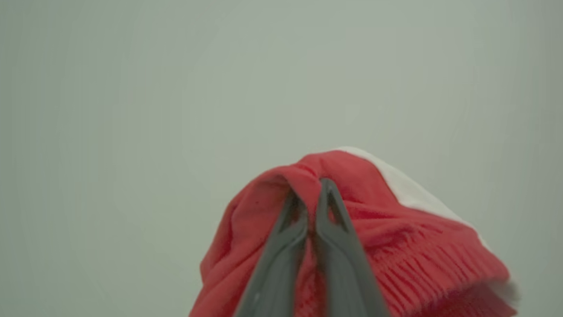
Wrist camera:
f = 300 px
1. Quick one: depth of the point at (467, 163)? I need it in mm. Leave out the unit.
449
2. From where this photo was taken, how far away is the point at (100, 56)? I need it in mm. Leave out the unit.
430
3. the depth at the point at (368, 3)? I need it in mm. Leave out the unit.
454
